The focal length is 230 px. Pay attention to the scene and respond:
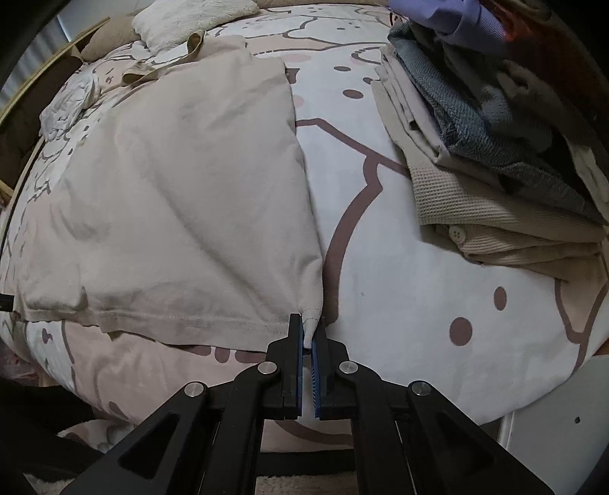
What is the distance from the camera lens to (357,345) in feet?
0.448

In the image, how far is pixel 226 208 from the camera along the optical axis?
164 millimetres

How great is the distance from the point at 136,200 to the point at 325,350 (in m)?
0.208

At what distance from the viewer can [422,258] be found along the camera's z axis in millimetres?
153

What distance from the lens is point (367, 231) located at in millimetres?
164

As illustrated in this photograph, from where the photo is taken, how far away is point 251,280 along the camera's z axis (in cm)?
14.2

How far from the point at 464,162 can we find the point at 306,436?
20.5 centimetres

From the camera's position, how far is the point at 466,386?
118 mm

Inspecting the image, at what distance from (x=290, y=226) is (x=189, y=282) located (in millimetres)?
76

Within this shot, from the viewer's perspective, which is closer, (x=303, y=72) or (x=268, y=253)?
(x=268, y=253)

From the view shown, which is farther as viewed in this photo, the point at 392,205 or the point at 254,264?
the point at 392,205

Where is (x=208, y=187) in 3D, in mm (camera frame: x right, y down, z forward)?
(-80, -60, 171)

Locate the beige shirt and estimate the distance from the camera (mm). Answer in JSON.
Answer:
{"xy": [171, 198], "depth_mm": 169}

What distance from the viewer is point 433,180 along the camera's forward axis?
135 millimetres

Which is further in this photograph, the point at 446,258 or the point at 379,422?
the point at 446,258

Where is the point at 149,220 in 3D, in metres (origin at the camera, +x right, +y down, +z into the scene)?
(-0.132, -0.035, 0.164)

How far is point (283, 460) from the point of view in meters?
0.111

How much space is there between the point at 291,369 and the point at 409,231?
0.130 meters
